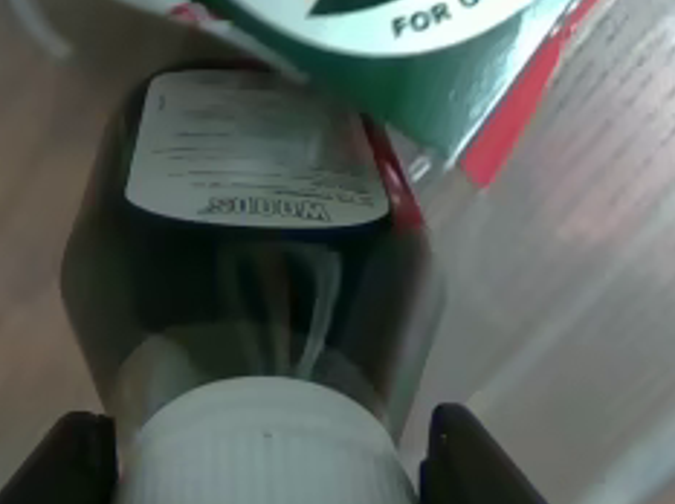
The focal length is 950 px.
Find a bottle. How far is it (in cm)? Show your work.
Position in the image: (250, 296)
Endpoints: (85, 354), (424, 354)
Apparent size = 424 − 85 = 339 px
Real size ≈ 4.4 cm
Distance from the camera = focal length × real size / apparent size = 950 × 4.4 / 339 = 12.3 cm
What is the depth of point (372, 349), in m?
0.12
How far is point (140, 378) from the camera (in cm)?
11.1
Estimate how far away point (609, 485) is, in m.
0.22
